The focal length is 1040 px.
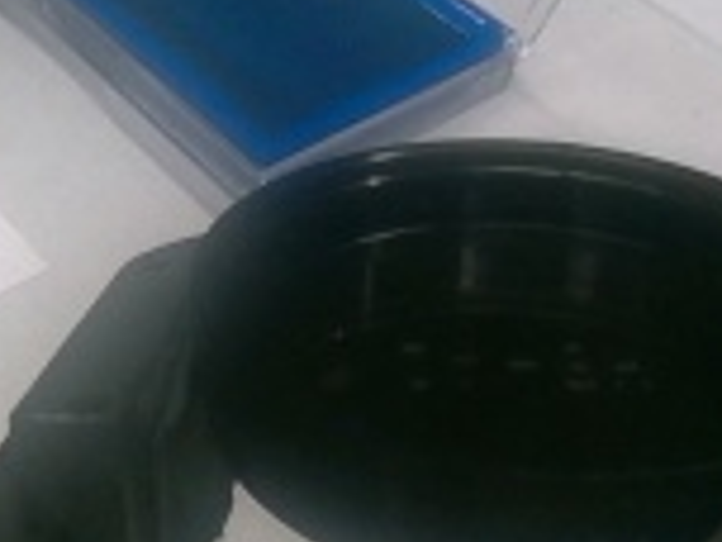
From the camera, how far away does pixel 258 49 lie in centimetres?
24.9

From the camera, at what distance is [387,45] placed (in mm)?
258

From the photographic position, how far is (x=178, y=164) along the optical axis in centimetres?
24.1

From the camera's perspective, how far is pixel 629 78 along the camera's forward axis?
288mm

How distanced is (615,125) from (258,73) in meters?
0.10

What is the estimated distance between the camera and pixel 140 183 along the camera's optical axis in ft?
0.77

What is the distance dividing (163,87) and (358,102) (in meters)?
0.04

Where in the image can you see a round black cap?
[534,363]

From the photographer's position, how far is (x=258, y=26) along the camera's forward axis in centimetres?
25.6

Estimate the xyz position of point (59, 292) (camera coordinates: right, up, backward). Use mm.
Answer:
(-60, -4, -211)

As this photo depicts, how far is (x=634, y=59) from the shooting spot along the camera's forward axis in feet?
0.97

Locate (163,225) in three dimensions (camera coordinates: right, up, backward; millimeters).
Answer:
(-42, 10, -227)

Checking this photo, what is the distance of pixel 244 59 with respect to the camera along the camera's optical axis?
0.809 feet
